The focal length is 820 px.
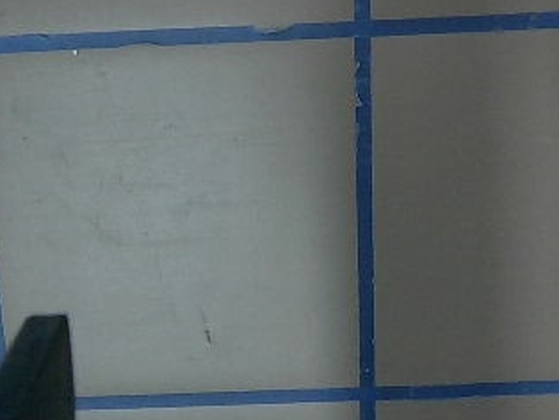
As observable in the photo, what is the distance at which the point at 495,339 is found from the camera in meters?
0.52

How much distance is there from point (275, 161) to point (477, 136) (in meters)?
0.12

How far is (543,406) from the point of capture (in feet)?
1.75

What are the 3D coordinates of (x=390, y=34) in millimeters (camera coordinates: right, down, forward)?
(66, -104, 486)

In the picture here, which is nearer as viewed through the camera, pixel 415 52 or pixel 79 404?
pixel 415 52

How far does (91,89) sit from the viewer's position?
0.49 m

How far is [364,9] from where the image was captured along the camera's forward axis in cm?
48.3

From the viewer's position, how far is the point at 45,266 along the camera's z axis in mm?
512

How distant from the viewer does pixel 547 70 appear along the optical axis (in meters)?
0.49

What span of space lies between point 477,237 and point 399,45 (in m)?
0.13

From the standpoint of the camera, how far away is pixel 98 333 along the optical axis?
0.52 meters

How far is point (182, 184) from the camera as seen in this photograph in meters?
0.50

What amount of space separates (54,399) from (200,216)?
0.38 metres

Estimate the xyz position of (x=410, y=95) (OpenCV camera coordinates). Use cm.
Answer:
(7.8, -6.9, 49.3)

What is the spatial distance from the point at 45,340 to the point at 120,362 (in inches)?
15.86

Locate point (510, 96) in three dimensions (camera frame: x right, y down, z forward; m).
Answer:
(0.138, -0.068, 0.495)

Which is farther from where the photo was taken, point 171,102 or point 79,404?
point 79,404

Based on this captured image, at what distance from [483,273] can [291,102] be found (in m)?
0.16

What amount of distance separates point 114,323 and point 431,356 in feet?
0.65

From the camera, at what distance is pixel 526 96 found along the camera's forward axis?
495 millimetres

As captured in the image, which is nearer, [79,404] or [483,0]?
[483,0]
